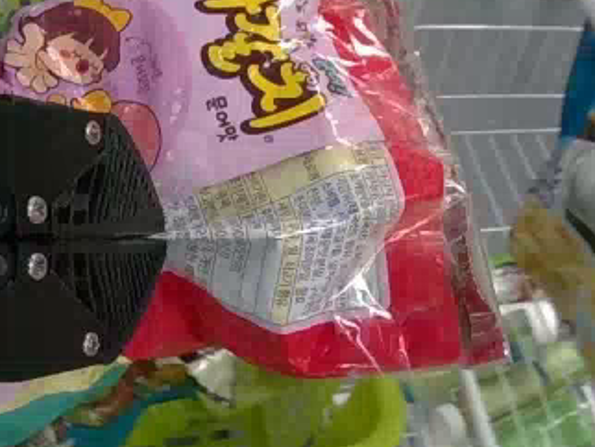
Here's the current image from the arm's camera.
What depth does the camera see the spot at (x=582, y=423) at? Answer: 70.3 centimetres.
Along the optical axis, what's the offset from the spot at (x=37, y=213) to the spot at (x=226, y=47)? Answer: 8.8 centimetres.
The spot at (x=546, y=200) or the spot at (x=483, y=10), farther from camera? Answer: The spot at (x=483, y=10).
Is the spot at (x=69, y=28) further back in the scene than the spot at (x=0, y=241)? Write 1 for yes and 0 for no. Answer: 1
